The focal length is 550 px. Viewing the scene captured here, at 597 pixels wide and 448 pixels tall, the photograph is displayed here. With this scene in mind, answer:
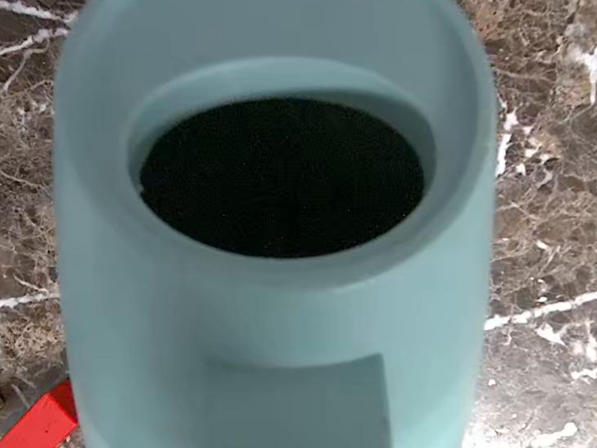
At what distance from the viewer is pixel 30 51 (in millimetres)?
375

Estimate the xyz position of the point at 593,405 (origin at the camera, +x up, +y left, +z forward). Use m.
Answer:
(-0.112, -0.193, 0.347)

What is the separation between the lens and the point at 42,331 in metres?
0.382

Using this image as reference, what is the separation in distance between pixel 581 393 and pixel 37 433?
0.359m

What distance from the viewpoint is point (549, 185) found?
13.58 inches

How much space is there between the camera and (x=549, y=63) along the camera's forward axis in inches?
13.50

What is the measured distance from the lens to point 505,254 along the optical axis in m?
0.349

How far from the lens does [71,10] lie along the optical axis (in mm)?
371

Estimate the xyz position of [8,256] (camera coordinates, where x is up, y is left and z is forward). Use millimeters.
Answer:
(-22, 199, 382)

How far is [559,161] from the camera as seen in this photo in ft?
1.128

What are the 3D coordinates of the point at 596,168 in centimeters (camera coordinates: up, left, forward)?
(3.2, -18.7, 34.2)

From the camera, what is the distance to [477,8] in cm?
34.6

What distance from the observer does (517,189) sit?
0.347 m
